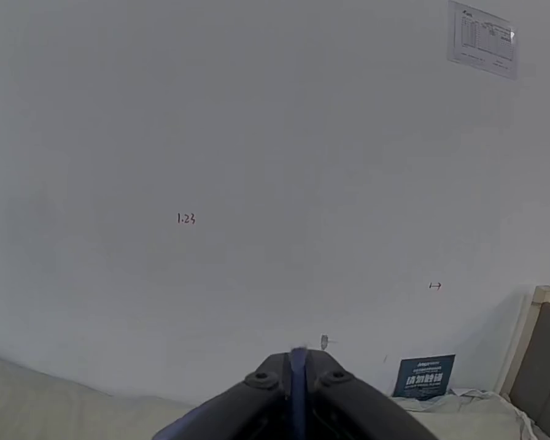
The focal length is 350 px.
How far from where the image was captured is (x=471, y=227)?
0.788 metres

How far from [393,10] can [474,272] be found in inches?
27.02

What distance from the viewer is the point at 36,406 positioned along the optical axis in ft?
2.115

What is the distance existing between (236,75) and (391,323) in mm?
688

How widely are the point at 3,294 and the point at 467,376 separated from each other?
1.336 metres

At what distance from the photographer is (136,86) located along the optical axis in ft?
2.205

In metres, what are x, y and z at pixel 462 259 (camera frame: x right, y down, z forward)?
(0.476, 0.106, 0.804)

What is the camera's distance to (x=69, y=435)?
591 millimetres

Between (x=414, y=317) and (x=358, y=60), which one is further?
(x=414, y=317)

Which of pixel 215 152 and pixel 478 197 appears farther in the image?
pixel 478 197

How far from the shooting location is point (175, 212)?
73.4 centimetres

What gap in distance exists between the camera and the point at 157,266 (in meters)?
0.756

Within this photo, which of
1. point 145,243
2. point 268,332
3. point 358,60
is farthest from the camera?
point 268,332

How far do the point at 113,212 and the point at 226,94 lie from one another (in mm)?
355

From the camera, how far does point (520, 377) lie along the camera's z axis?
0.760 metres

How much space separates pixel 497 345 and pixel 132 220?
1.062m

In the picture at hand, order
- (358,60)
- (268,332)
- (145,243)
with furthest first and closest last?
1. (268,332)
2. (145,243)
3. (358,60)

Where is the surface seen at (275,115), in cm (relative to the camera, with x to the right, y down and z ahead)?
(0.0, -21.6, 70.5)

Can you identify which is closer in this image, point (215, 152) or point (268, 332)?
point (215, 152)

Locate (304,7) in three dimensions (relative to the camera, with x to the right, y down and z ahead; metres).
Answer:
(0.057, -0.457, 0.659)

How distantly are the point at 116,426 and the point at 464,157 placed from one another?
1031 mm

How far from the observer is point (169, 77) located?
0.674m

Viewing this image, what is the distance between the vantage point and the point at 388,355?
84.4 centimetres
